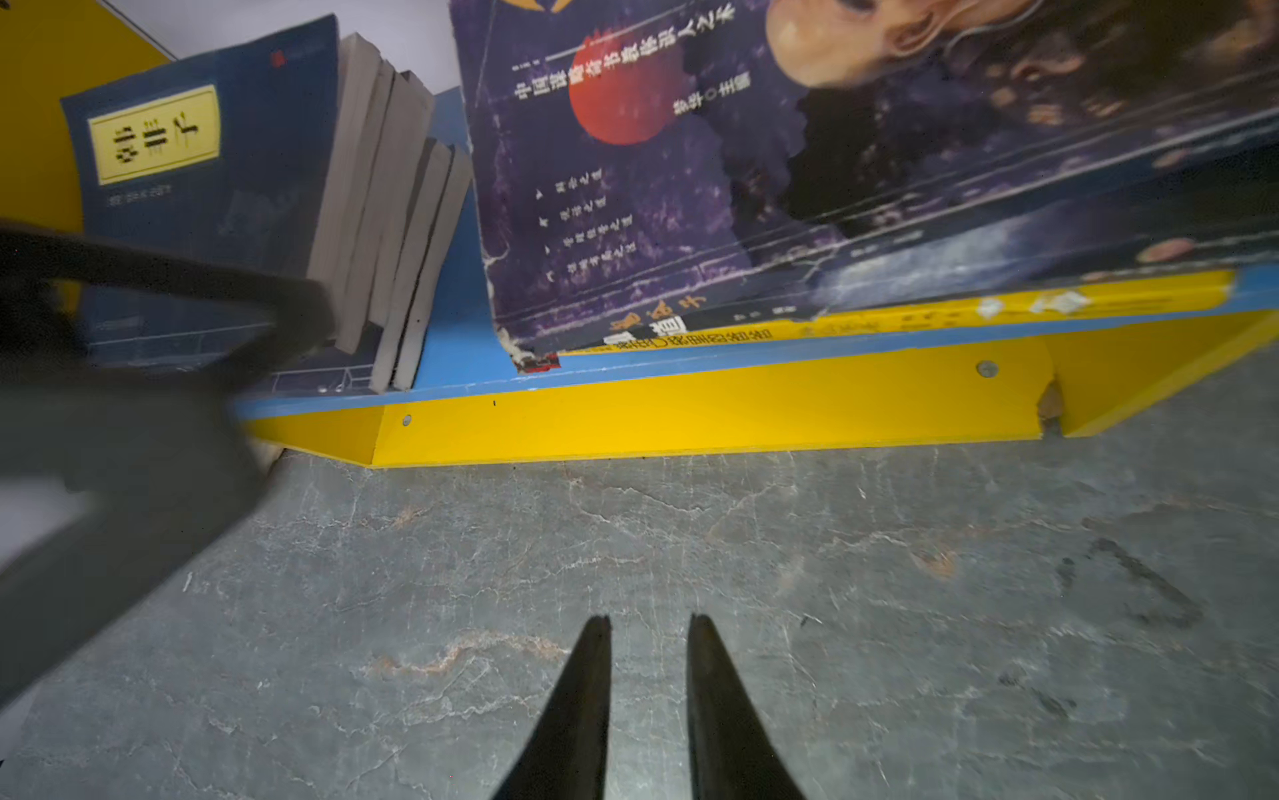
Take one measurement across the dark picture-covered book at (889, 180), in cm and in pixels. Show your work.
Real size ≈ 16.3 cm
Opposite edges: (476, 180), (1149, 180)
Apparent size = 1149 - 476 = 673 px
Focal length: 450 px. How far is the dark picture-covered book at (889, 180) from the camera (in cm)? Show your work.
Depth = focal length · real size / apparent size = 450 · 16.3 / 673 = 10.9 cm
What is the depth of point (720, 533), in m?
0.28
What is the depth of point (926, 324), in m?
0.14
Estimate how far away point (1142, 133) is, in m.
0.09
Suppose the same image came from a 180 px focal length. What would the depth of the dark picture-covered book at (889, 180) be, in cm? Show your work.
Depth = focal length · real size / apparent size = 180 · 16.3 / 673 = 4.4 cm
